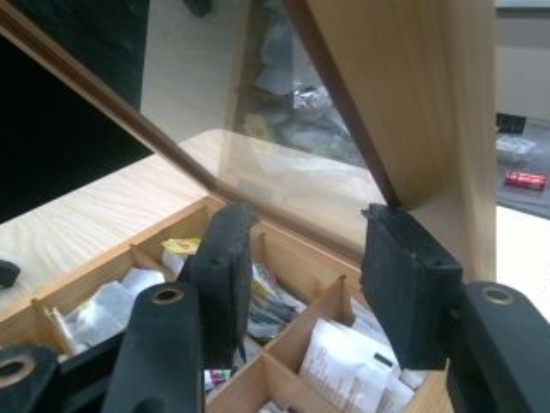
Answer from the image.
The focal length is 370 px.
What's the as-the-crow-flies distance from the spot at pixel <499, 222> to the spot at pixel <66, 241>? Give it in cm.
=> about 45.7 centimeters
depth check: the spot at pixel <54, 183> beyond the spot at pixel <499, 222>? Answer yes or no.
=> yes
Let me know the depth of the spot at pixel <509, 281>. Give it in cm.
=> about 30.9 centimeters
